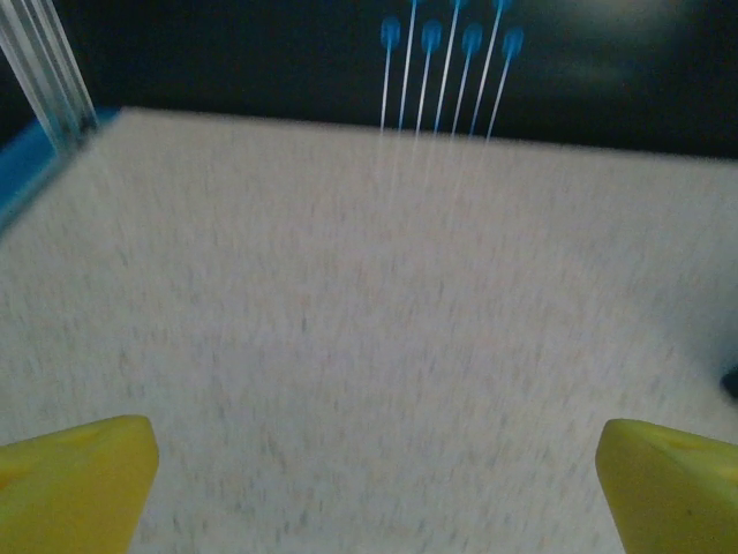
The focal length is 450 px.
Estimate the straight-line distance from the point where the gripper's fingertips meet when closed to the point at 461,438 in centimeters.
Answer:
15.5

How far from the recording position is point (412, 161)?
41.2cm

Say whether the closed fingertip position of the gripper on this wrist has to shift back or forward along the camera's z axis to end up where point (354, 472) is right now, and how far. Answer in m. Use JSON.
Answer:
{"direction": "forward", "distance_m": 0.123}

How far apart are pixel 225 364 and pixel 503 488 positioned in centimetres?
16.0

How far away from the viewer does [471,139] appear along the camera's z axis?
0.47m

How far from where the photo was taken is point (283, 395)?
0.795ft

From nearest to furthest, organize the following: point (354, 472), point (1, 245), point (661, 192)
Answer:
point (354, 472) → point (1, 245) → point (661, 192)

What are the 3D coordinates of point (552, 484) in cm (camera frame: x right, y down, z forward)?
(9.0, 10.2, 21.8)

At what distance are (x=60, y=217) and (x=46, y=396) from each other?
0.513ft

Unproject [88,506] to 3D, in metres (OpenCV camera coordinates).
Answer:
(-0.046, 0.038, 0.073)

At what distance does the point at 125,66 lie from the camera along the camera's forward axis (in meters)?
0.44

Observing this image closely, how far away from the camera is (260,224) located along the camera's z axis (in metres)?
0.34

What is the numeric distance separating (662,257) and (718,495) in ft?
1.08

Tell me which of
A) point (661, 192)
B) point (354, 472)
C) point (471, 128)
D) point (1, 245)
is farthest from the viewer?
point (471, 128)

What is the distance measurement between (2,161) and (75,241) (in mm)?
161

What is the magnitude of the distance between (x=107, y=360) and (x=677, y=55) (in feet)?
1.71

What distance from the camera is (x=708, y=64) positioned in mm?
411

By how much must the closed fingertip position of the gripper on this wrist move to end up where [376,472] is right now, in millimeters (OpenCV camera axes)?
(2, 61, 124)

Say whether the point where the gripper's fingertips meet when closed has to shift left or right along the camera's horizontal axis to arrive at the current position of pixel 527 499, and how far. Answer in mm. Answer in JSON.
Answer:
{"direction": "right", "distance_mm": 74}

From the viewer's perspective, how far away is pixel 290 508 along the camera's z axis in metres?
0.20

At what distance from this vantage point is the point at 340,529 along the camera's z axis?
199 mm

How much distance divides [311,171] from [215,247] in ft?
0.39

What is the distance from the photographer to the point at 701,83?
422mm

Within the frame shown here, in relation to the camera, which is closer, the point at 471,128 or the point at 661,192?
the point at 661,192

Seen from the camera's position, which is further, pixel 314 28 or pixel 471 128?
pixel 471 128

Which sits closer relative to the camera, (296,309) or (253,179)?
(296,309)

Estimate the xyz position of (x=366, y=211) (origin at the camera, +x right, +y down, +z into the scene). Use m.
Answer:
(-0.002, -0.051, 0.357)
